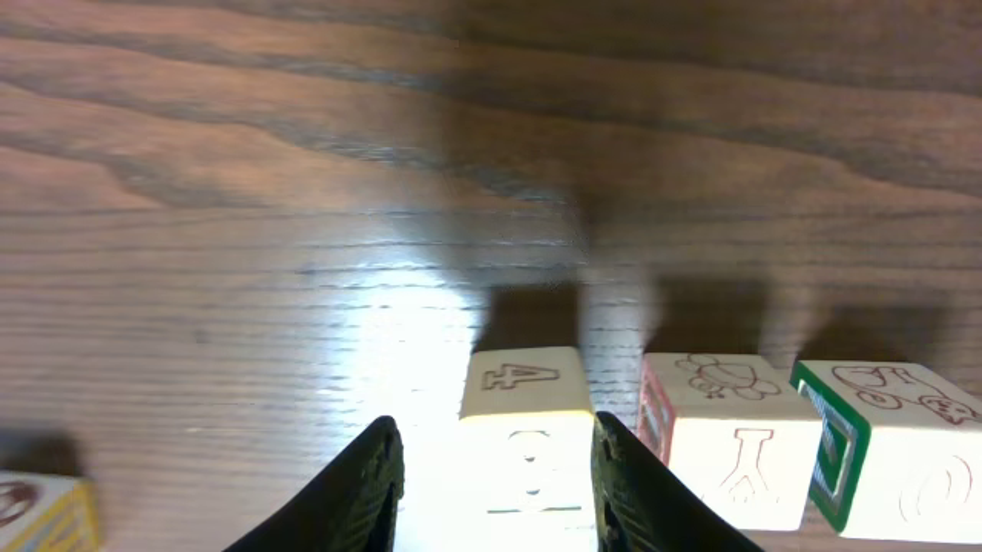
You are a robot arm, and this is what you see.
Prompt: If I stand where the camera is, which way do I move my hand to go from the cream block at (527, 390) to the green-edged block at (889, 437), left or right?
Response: Right.

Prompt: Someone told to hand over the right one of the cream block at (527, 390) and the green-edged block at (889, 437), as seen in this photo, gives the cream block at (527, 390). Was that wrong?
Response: Yes.

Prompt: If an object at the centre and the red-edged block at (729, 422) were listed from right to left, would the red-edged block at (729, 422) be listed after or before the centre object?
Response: Before.

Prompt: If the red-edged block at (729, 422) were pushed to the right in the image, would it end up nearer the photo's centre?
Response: No.

